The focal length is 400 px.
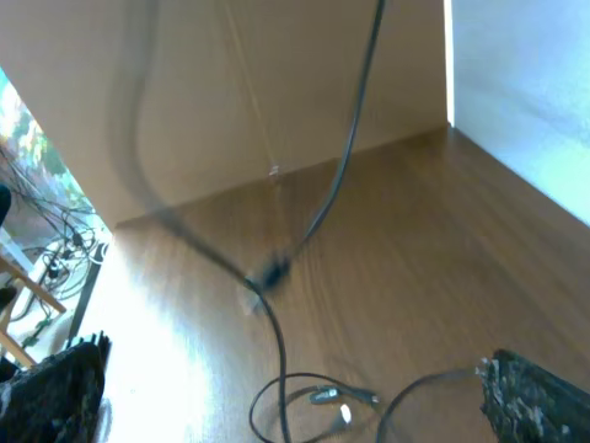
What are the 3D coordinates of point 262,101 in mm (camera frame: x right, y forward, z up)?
(-66, 814, 244)

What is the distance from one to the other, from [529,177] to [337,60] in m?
0.420

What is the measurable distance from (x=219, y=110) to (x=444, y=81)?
48.7cm

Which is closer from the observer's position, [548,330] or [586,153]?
[548,330]

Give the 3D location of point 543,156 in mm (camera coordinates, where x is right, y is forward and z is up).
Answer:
(400, 634, 104)

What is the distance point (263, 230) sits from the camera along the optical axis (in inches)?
29.64

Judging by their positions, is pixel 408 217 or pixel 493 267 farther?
pixel 408 217

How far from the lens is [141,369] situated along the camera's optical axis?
556mm

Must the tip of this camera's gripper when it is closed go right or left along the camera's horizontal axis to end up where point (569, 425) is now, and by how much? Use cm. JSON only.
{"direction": "right", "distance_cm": 4.6}

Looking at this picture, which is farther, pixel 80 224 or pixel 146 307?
pixel 80 224

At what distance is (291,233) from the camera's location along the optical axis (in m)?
0.725

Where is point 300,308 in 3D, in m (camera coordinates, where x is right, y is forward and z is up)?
(0.008, 0.578, -0.126)

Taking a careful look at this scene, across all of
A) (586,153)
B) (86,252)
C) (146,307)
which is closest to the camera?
(586,153)

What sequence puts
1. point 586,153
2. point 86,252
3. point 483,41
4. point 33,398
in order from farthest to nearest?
point 86,252, point 483,41, point 586,153, point 33,398

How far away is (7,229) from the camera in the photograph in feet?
7.852

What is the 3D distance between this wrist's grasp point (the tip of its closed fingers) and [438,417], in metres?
0.390

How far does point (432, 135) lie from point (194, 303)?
24.47 inches

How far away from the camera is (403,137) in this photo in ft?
3.007

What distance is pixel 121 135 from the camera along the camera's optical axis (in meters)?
0.799

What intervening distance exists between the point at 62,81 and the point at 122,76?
10.6 centimetres

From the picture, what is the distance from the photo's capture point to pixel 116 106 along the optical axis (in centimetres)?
76.6

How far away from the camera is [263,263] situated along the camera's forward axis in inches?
26.64

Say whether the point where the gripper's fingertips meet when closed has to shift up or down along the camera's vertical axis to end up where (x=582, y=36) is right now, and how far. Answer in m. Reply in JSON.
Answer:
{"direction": "up", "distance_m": 0.269}

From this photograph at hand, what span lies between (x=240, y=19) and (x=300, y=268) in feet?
1.520

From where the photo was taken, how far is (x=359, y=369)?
1.566 feet

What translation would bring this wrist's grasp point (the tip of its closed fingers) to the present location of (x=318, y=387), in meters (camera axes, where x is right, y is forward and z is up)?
(0.028, 0.378, -0.161)

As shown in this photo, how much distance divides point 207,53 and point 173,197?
319mm
